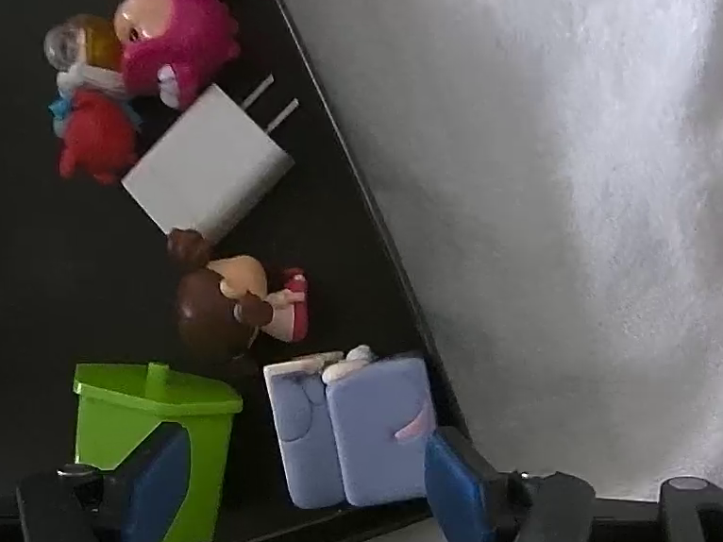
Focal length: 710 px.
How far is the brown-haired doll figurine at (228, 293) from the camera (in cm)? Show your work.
Actual size: about 3.8 cm
Edge pixels: (177, 295), (306, 292)
Size in the image = sqrt((306 - 177)^2 + (295 - 292)^2) = 129 px
Distance from the camera = focal length * actual size / size in the image = 710 * 3.8 / 129 = 20.9 cm
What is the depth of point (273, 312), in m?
0.199
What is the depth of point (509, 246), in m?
0.201
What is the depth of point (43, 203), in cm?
24.6
